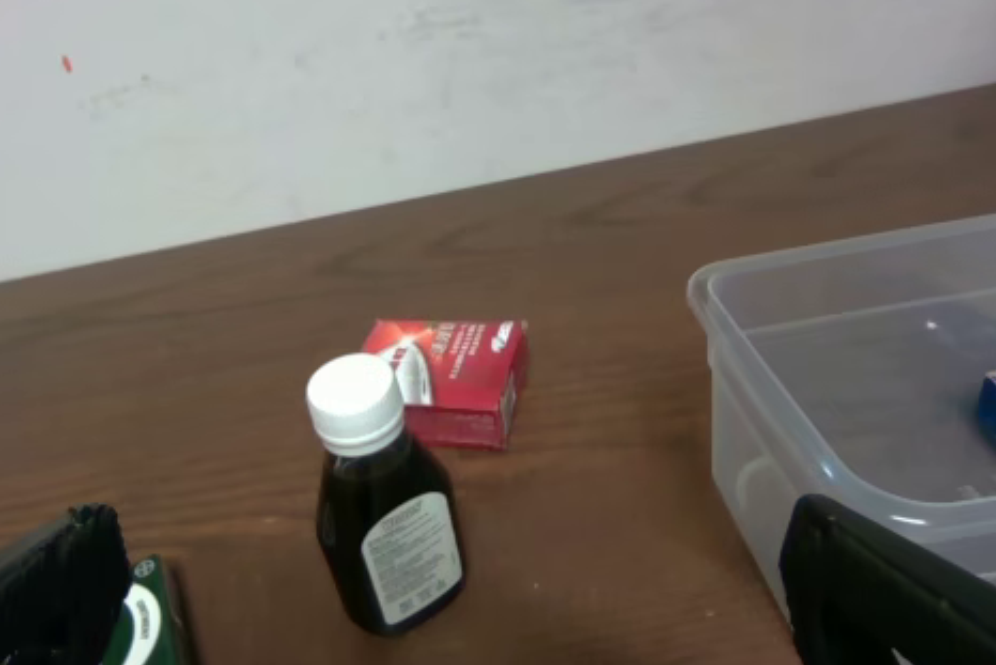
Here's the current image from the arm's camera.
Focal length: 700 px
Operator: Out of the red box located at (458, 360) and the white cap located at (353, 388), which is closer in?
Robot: white cap
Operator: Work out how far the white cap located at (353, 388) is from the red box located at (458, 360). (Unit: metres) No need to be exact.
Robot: 0.13
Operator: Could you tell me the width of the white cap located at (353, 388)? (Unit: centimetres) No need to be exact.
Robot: 3
